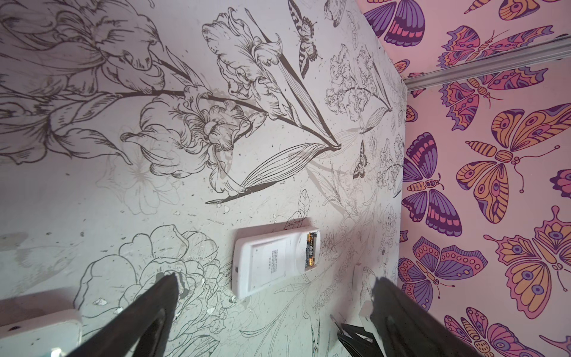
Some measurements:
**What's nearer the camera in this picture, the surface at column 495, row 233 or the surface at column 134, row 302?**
the surface at column 134, row 302

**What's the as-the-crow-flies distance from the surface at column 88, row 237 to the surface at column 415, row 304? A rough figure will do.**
approximately 18cm

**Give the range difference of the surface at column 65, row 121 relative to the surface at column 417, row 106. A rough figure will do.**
approximately -61cm

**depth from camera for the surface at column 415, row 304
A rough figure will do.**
approximately 7cm

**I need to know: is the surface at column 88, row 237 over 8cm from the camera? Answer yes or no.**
yes

